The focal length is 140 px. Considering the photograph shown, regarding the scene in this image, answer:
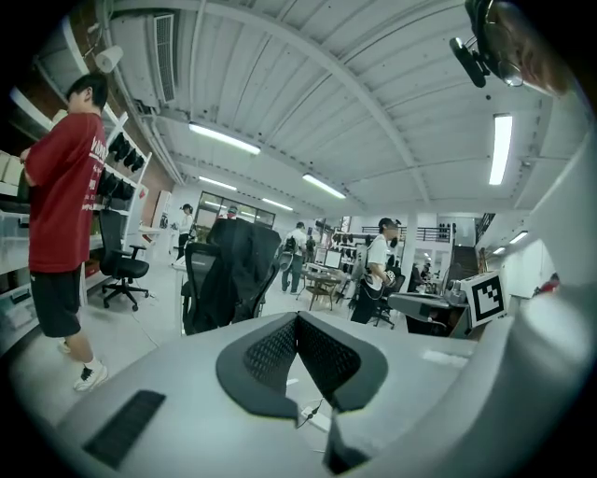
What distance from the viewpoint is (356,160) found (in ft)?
7.75

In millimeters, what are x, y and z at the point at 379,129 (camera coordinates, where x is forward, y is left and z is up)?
(1539, -1136, 1559)

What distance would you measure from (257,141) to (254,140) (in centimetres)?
7.7

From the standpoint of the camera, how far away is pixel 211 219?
501.0 cm

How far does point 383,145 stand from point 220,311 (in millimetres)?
2846

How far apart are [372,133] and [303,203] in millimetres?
3782

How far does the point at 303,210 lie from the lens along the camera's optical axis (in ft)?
17.66

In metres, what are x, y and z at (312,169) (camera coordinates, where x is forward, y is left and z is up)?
(3.075, -0.328, 1.626)

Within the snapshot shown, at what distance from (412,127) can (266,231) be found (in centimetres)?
227.7

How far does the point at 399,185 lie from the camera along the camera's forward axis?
2.66 metres

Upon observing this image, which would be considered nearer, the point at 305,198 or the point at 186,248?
the point at 186,248

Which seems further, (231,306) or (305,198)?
(305,198)

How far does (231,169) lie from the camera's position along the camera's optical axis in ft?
12.48

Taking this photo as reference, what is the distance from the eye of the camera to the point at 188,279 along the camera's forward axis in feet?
2.13

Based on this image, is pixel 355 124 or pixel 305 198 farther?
pixel 305 198

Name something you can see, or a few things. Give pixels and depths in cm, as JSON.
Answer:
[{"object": "hanging clothing", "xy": [247, 261], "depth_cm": 70.7}]

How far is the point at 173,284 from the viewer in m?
2.06

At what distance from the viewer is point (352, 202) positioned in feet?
13.01
